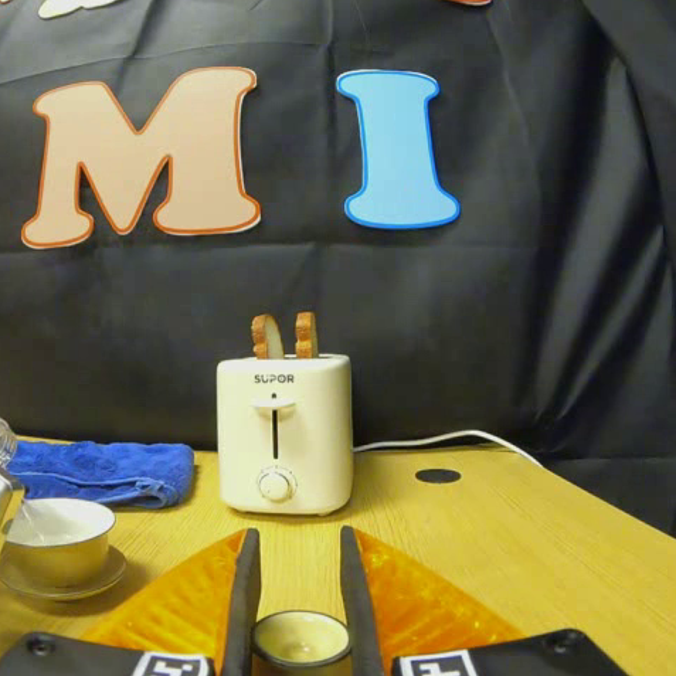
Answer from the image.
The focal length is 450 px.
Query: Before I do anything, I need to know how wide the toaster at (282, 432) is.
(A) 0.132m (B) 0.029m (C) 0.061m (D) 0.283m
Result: A
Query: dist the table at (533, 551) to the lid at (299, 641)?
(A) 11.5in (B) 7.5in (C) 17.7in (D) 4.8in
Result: A
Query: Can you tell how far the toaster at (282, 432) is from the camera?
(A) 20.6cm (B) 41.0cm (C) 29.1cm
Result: B
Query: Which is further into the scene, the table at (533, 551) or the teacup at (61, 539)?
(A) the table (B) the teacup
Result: A
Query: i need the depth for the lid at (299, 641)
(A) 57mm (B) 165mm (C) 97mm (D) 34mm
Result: C
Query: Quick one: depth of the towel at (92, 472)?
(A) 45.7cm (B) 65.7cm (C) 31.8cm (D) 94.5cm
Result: A
